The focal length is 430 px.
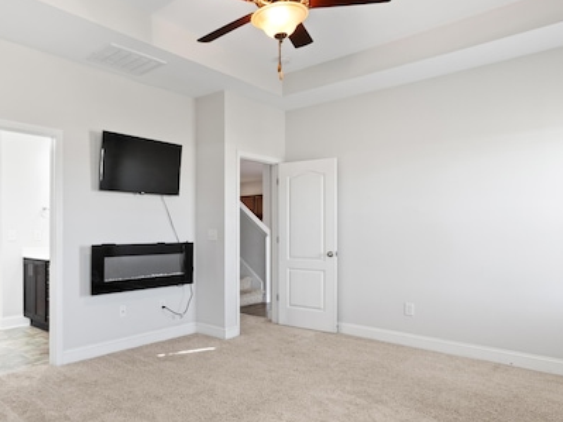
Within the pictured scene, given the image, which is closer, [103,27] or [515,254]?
[103,27]

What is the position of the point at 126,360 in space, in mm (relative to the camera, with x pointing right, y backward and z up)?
(-1432, -3736, -1382)

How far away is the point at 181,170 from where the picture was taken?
4.82 meters

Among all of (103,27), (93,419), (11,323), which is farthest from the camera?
(11,323)

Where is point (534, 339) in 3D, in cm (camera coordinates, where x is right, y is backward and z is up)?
(219, -407, -115)

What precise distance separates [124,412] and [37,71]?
287 cm

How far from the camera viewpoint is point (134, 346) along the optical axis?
4.16 metres

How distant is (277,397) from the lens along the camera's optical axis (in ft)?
10.0

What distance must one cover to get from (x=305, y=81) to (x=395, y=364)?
306 cm

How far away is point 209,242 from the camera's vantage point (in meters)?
4.83

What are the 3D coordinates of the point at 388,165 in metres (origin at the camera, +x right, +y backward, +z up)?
(1.13, -4.94, 0.47)

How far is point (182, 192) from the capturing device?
4836mm

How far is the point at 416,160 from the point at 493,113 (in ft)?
2.52

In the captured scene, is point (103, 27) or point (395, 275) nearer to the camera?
point (103, 27)

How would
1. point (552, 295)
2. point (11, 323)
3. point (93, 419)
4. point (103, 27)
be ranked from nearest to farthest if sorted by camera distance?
1. point (93, 419)
2. point (103, 27)
3. point (552, 295)
4. point (11, 323)

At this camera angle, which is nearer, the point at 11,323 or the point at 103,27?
the point at 103,27

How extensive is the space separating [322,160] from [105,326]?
3.08 metres

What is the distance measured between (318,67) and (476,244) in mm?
2413

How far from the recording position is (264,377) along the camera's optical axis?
347cm

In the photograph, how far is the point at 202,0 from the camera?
3427mm

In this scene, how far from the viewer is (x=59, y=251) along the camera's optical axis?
360 cm

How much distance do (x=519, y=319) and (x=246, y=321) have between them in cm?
301

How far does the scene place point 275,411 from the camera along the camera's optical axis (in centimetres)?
281
